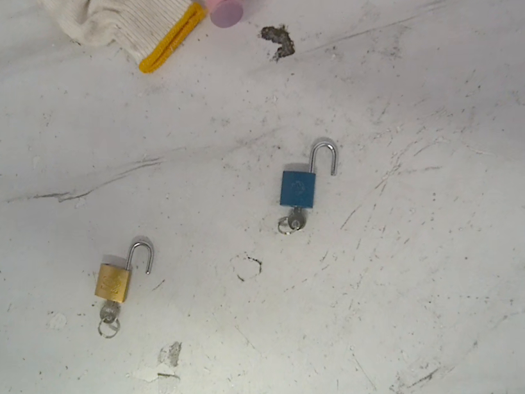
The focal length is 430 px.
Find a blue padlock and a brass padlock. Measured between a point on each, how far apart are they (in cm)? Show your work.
Blue padlock: at (296, 180), depth ≈ 32.2 cm
Brass padlock: at (112, 276), depth ≈ 34.2 cm
Difference across the image ≈ 15.9 cm
Depth difference = 34.2 − 32.2 = 2.0 cm
Straight-line distance = √(difference across the image² + depth difference²) = √(15.9² + 2.0²) = 16.0 cm
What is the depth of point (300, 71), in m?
0.339
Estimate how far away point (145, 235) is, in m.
0.351
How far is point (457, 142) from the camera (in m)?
0.314
